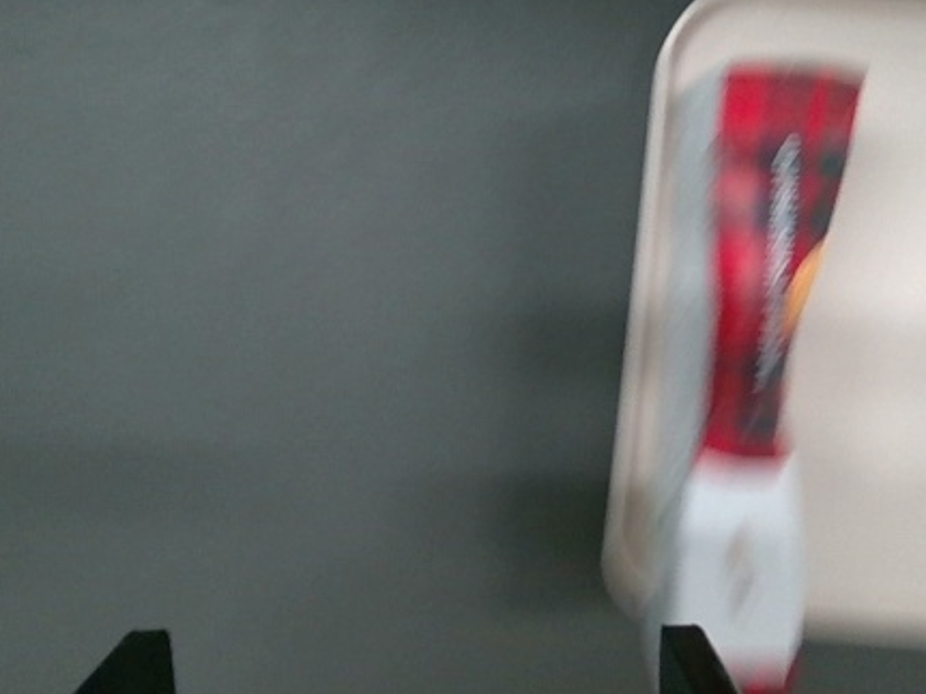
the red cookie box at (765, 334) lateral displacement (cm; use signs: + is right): 11.4
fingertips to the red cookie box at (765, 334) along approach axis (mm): 131
